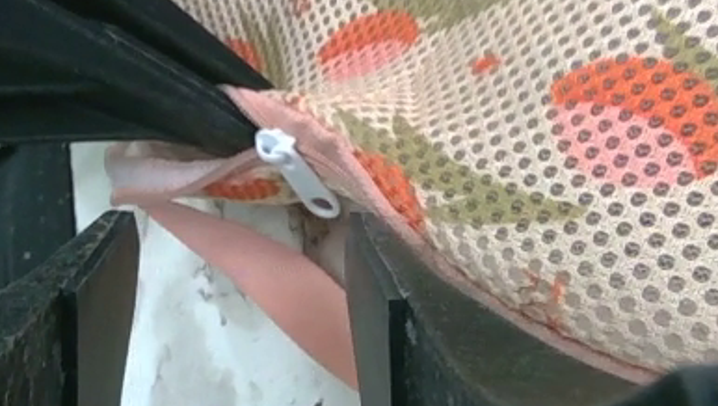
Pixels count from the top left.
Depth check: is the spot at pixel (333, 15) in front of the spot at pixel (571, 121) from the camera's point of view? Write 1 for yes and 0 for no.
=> 0
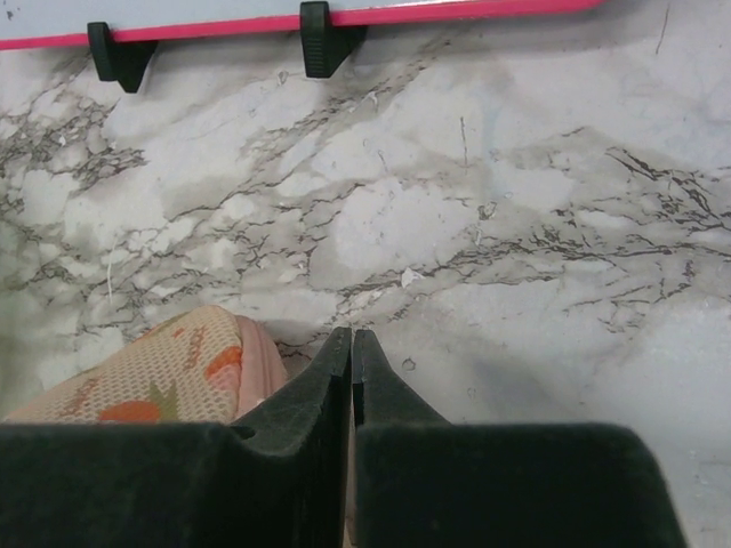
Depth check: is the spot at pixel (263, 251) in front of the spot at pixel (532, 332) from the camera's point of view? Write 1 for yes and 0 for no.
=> 0
